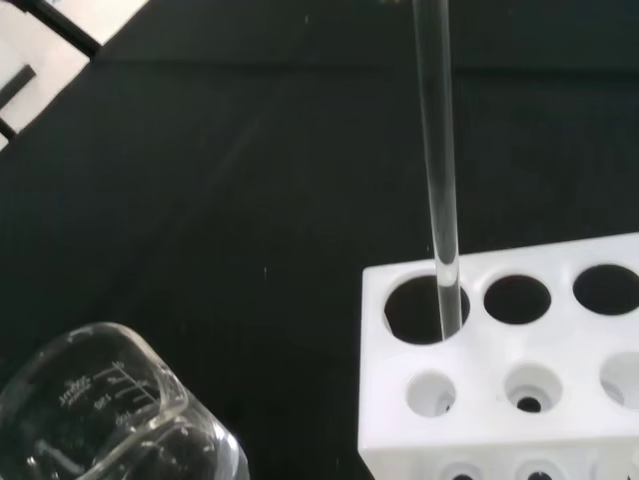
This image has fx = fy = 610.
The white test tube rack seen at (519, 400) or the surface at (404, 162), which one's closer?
The white test tube rack seen at (519, 400)
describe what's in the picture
A clear glass rod or tube reaches down to a hole in a white test tube rack on a black surface, with part of a glass beaker at the lower left.
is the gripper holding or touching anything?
Can't tell, no gripper fingers in view
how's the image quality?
A bit soft and grainy, but the main objects are easy to make out.
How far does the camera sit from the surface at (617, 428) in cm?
17.4 centimetres
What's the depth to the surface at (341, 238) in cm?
37.0 centimetres
